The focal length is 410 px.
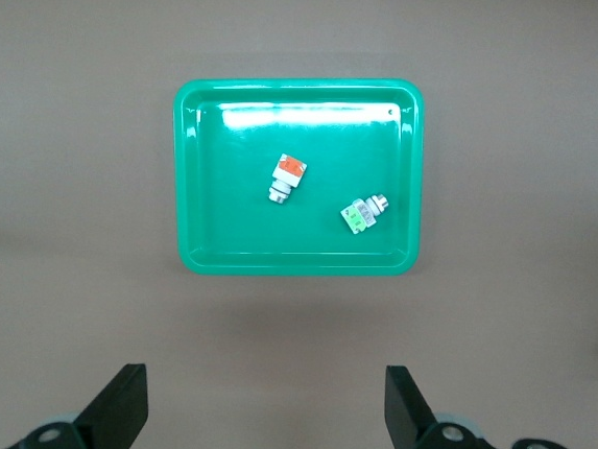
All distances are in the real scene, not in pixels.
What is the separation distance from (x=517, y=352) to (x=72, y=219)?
68.5 centimetres

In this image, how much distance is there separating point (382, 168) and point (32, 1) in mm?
532

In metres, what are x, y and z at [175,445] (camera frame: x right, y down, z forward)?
(-0.193, 0.346, 0.629)

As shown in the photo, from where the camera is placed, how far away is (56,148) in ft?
1.86

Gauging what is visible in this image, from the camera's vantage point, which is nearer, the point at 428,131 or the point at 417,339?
the point at 428,131

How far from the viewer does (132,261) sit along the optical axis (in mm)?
589

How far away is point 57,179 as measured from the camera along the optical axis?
1.882ft

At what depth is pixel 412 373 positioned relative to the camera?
61.0 cm

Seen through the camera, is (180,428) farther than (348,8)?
Yes

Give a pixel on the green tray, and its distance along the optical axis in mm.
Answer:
(191, 175), 556 mm

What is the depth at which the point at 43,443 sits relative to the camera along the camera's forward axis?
0.325ft

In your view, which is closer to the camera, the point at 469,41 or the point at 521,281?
the point at 469,41

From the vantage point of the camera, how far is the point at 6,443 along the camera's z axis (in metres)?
0.63

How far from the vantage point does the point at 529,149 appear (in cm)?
56.4

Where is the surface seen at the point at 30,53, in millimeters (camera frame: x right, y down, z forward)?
(-373, -237, 550)

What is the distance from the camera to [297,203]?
1.893ft

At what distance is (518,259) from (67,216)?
2.155 ft

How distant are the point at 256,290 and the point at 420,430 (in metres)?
0.49
